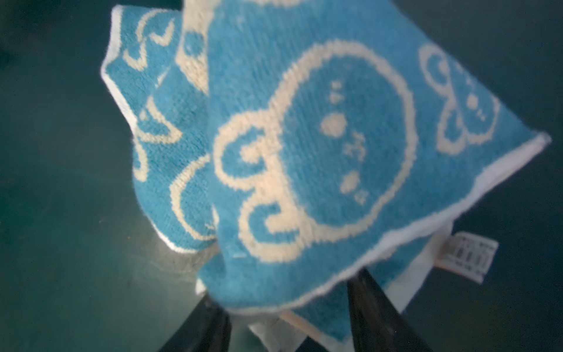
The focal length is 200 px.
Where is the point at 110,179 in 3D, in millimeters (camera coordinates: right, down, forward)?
(-110, 10, 125)

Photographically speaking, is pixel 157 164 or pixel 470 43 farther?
pixel 470 43

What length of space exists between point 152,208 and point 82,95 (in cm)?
11.2

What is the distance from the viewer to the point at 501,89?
114 mm

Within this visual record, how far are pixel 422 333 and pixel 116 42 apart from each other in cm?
21.3

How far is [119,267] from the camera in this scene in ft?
0.380

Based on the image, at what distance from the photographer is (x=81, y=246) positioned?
0.393ft

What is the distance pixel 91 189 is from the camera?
0.409 feet

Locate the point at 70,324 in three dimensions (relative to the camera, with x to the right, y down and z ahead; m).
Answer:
(-0.121, 0.087, 0.113)

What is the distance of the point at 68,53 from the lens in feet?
0.467

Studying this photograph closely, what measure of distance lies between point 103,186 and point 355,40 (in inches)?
6.23

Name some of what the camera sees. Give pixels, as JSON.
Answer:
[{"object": "cloth", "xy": [304, 137]}]

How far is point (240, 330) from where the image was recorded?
0.104 metres

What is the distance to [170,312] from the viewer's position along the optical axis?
0.359 ft

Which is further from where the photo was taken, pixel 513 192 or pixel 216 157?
pixel 513 192

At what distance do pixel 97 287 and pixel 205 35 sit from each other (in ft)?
0.477

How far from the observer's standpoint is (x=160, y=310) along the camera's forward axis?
110 mm
